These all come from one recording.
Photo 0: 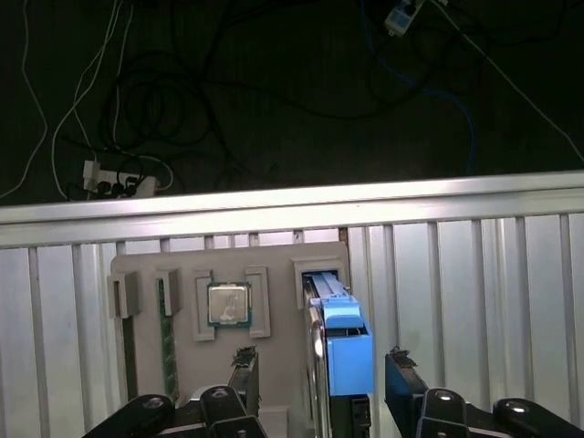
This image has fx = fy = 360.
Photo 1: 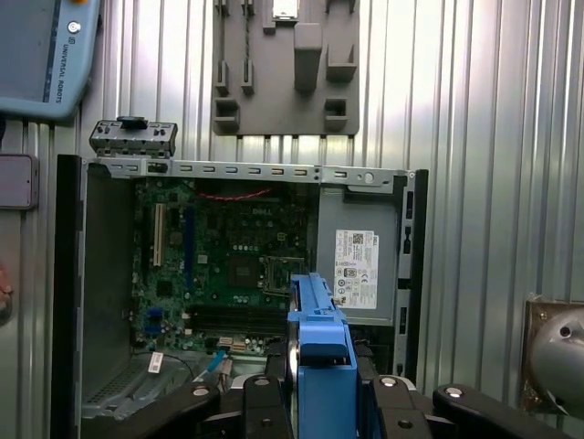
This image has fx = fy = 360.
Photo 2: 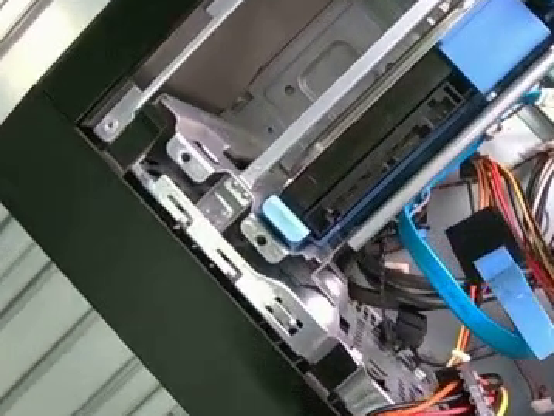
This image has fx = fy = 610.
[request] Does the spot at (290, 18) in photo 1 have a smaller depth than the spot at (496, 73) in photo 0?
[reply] Yes
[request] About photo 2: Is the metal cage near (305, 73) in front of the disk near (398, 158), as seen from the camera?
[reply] No
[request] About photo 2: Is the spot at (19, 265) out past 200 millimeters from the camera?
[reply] Yes
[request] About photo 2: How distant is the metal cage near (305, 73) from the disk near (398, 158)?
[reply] 165 millimeters
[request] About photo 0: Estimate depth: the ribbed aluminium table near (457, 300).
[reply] 319 millimeters
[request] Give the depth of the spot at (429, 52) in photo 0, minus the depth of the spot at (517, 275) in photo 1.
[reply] 620 millimeters
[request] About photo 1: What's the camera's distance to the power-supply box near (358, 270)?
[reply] 356 millimeters
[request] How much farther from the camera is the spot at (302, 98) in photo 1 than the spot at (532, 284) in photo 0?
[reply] 184 millimeters
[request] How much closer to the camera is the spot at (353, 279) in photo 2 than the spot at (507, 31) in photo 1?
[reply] 214 millimeters
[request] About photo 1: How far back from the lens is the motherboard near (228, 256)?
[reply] 497 millimeters
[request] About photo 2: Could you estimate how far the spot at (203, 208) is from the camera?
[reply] 193 millimeters
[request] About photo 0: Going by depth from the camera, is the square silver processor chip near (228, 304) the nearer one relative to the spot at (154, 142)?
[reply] Yes
